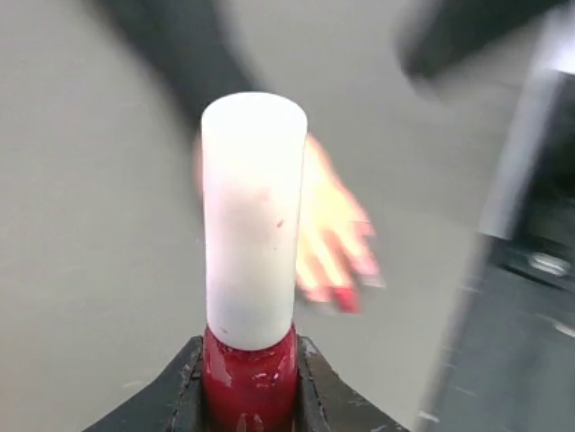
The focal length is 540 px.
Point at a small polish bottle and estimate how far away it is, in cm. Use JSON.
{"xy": [255, 133], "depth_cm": 7.4}
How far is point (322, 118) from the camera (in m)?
0.45
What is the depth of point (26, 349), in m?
0.37
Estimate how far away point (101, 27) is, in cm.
46.7
